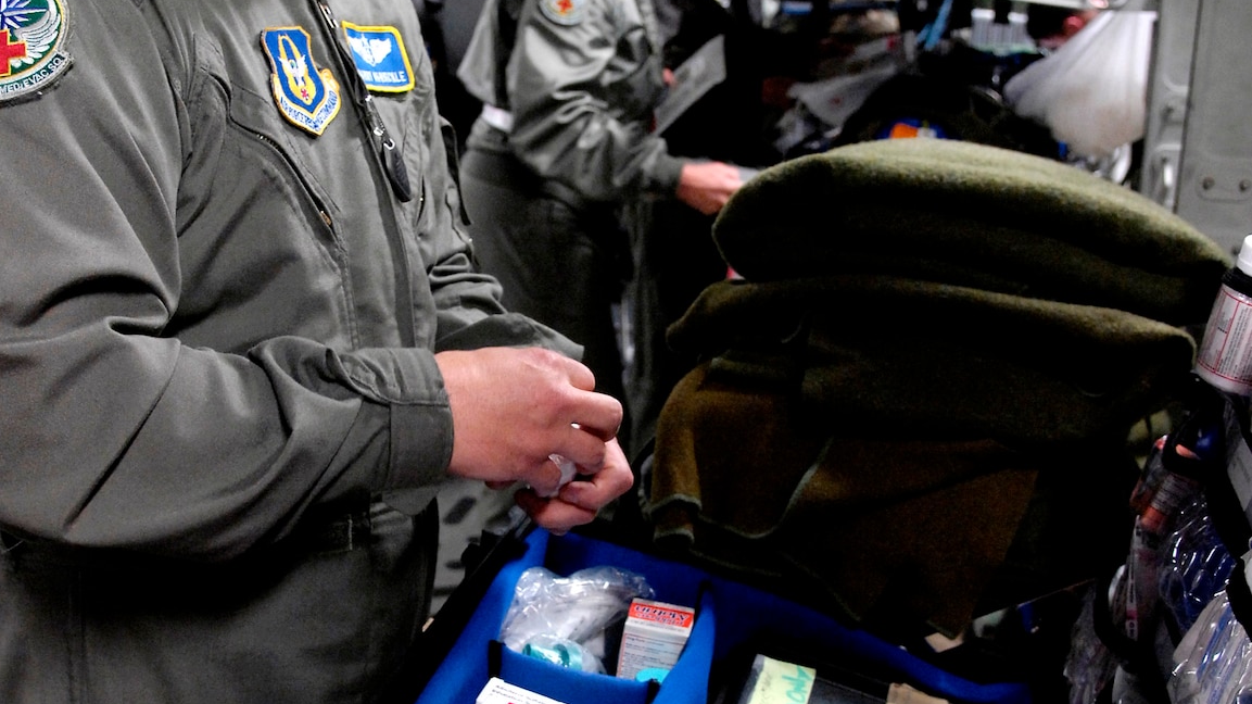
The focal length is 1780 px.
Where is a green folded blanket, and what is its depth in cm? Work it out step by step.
Location: (937, 360)
Endpoints: (668, 334), (1185, 381)
Apparent size = √((1185 - 668)² + (381 - 334)²) = 519 px
True size ≈ 42.4 cm
Distance = focal length × true size / apparent size = 1780 × 42.4 / 519 = 145.4 cm
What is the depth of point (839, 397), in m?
1.489
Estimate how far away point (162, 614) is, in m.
1.374
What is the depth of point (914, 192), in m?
1.429
